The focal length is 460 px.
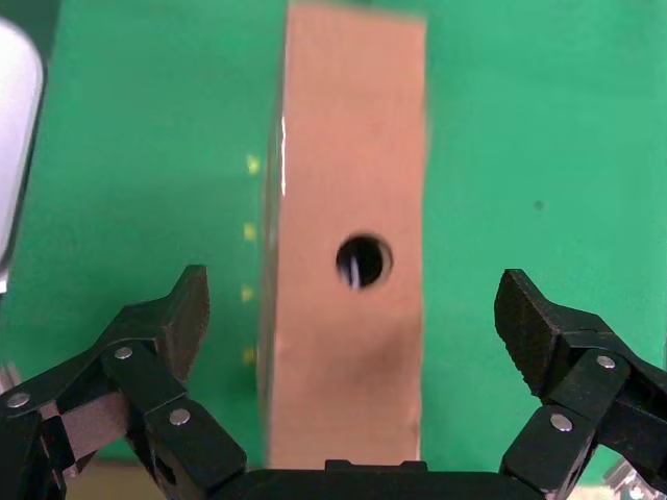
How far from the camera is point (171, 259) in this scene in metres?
0.40

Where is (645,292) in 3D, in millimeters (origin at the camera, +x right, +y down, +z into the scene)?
(303, 41, 441)

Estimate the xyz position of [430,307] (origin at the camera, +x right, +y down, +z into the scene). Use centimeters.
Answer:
(9.0, 5.4, 42.3)

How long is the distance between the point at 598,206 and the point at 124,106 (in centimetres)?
45.8

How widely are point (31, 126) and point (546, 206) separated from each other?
1.593ft

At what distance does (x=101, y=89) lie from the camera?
40.9cm

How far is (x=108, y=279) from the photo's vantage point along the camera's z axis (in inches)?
15.32

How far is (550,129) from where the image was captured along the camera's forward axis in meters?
0.45

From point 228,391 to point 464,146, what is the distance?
0.32 m

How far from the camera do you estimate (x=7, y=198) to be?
39.9cm

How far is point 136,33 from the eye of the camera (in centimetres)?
41.9

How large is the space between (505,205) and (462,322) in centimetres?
12.0

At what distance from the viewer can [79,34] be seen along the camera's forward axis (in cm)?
41.5

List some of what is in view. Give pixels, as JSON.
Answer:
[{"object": "box", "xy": [351, 188]}]

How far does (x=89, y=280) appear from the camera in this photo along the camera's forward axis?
0.39m
